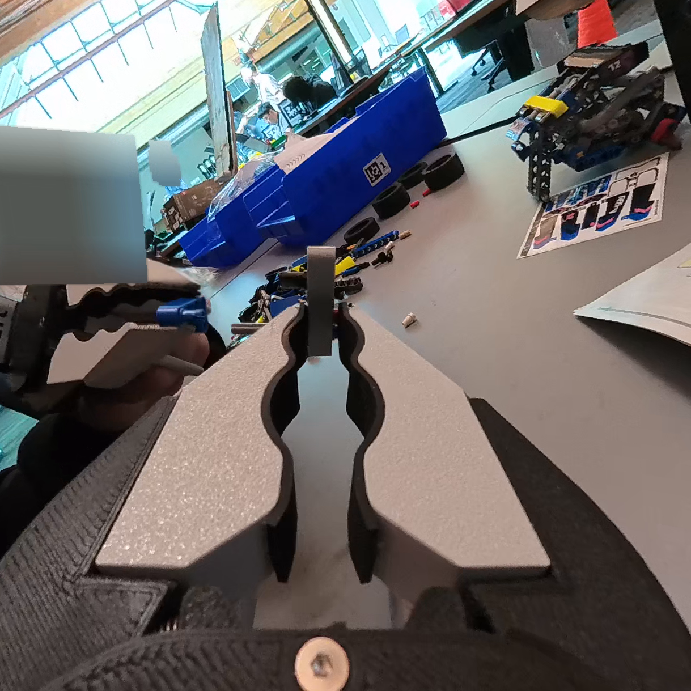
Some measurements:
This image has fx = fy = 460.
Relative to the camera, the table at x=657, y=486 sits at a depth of 6 inches.
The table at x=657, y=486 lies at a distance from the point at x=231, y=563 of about 6 inches.
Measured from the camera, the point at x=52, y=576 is 2 inches away.
